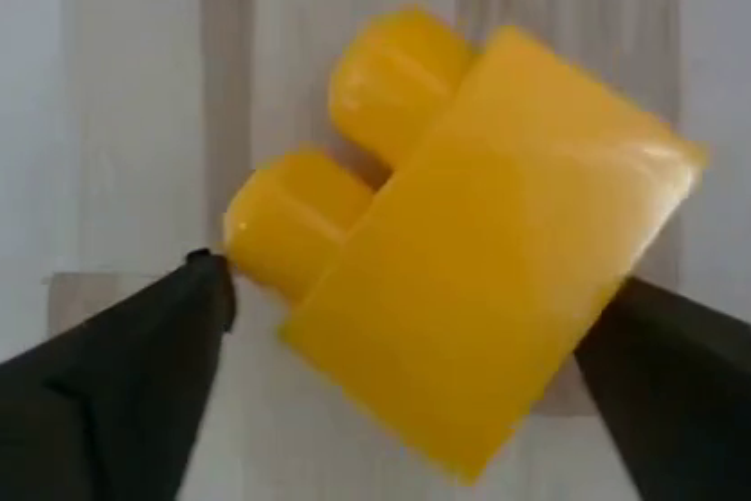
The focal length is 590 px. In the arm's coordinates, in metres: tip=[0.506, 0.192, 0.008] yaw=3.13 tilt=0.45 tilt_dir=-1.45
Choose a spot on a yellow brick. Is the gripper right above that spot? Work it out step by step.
Yellow brick: pixel (469, 285)
Spot straight below the gripper: (400, 279)
Gap right in the image: about 0.009 m
Gap up in the image: about 0.001 m
Image right, in the arm's axes = (cos(yaw), sin(yaw)) = (cos(3.13), sin(3.13)) = (-1.000, 0.012)
Image up, in the arm's axes = (-sin(yaw), cos(yaw)) = (-0.012, -1.000)
Move = gap right * image right + gap up * image up = 0.009 * (-1.000, 0.012) + 0.001 * (-0.012, -1.000) = (-0.009, -0.001) m
Target = tip + move = (0.506, 0.192) + (-0.009, -0.001) = (0.497, 0.191) m
Length of the move = sqrt((-0.009)^2 + (-0.001)^2) = 0.009 m
Lined up (within 0.02 m)? 0.009 < 0.02, so yes
